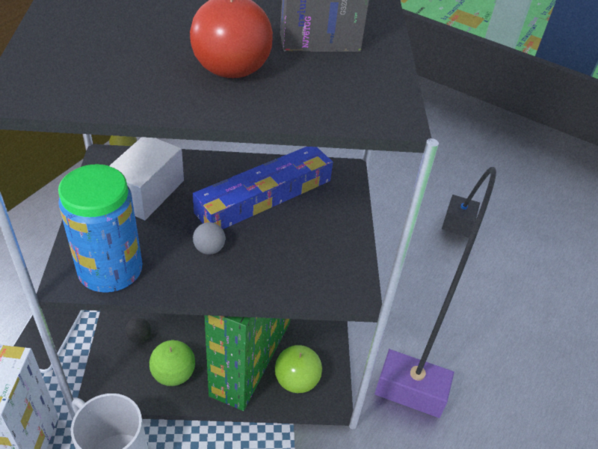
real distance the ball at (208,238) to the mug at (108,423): 12.7 in
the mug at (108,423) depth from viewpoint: 35.5 in
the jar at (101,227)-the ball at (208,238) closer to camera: the jar
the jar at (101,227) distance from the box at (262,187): 9.5 in
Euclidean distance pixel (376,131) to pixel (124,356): 24.2 in
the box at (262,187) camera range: 33.7 in
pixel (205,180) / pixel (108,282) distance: 8.9 in
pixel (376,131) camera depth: 23.1 in
